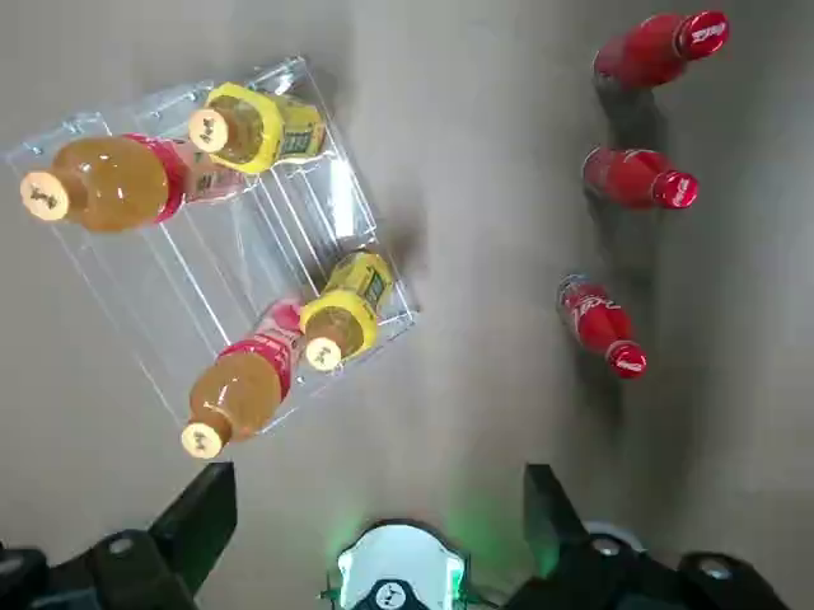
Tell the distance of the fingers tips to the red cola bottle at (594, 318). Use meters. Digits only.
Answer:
0.364
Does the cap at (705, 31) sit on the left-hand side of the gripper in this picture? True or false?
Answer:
false
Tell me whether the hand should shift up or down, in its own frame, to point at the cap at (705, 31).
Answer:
up
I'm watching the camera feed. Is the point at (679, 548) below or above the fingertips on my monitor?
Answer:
below
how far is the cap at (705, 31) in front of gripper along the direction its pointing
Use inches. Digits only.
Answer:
7.8
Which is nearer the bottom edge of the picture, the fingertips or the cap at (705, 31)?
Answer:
the fingertips
